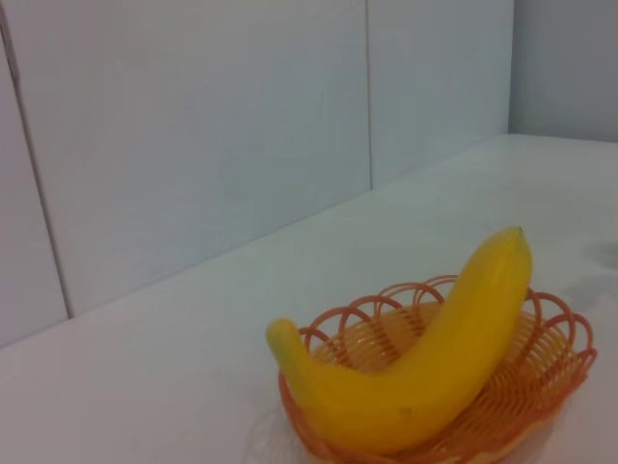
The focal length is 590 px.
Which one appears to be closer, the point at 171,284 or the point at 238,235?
the point at 171,284

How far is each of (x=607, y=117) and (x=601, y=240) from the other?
400 mm

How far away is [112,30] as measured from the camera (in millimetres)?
413

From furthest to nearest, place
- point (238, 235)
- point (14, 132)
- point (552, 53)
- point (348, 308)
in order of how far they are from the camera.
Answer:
point (552, 53)
point (238, 235)
point (14, 132)
point (348, 308)

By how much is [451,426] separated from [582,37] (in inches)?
28.47

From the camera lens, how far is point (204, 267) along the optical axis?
516 millimetres

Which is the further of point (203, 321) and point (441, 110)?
point (441, 110)

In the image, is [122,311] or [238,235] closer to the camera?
[122,311]

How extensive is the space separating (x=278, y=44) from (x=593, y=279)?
326mm

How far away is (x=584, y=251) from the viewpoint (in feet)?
1.646

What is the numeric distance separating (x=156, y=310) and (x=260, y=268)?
3.89 inches

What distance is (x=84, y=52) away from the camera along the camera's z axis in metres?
0.401

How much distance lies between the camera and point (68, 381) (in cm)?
37.1

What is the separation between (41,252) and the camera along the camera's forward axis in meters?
0.409

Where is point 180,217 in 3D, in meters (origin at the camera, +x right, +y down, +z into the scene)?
(-0.107, -0.012, 0.492)

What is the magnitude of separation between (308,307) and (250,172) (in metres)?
0.159

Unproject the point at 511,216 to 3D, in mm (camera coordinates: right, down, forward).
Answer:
(198, -15, 587)

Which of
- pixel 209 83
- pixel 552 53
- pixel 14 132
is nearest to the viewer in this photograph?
pixel 14 132

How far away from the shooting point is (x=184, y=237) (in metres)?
0.500

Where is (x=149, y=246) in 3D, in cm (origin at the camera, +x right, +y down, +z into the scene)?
(-12.8, 1.1, 47.5)

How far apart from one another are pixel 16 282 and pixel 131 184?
0.348 ft

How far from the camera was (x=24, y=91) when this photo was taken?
1.241ft

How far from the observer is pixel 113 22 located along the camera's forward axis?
412 mm
